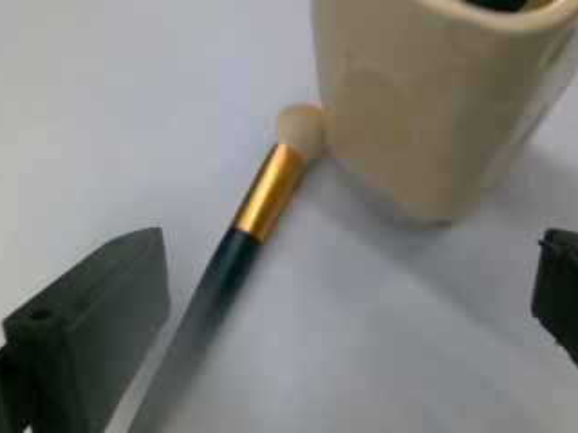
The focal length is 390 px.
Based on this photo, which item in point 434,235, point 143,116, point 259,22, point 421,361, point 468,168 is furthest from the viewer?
point 259,22

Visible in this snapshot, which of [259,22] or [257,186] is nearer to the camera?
[257,186]

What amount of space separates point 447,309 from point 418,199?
0.048 meters

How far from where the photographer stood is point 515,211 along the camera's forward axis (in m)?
0.176

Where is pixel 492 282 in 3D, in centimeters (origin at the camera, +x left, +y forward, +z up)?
(-8.7, 16.3, -2.8)

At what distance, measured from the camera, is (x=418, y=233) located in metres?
0.179

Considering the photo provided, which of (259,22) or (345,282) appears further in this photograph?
(259,22)

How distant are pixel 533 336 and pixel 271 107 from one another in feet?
0.567

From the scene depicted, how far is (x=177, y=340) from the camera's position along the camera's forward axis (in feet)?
0.539

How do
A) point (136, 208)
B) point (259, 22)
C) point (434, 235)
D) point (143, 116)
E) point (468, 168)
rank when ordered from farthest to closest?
point (259, 22) → point (143, 116) → point (136, 208) → point (434, 235) → point (468, 168)

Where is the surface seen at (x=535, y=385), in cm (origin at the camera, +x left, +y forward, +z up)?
(-9.4, 14.3, -6.5)

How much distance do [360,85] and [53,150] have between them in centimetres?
19.3

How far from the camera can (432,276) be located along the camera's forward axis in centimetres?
16.9

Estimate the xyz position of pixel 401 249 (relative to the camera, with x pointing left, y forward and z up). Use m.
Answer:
(-0.052, 0.177, -0.015)

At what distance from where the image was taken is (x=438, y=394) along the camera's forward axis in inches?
5.81

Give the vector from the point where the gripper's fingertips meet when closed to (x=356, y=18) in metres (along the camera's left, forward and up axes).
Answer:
(-0.004, 0.001, 0.064)

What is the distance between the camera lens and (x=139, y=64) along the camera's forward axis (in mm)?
262

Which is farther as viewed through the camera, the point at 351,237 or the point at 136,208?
the point at 136,208

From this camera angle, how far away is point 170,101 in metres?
0.242

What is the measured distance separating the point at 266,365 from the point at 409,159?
101 millimetres

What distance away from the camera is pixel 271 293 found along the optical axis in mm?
177

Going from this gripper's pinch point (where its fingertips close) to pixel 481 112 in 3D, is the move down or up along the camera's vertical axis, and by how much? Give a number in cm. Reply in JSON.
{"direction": "up", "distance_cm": 3.6}

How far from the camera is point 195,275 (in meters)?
0.187

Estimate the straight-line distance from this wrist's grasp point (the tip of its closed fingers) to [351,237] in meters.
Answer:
0.073

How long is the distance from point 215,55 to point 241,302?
16.5cm

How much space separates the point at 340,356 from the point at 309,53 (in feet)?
0.590

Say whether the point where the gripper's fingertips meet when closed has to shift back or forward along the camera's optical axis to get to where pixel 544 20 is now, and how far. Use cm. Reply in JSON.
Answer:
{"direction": "back", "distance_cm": 2.9}
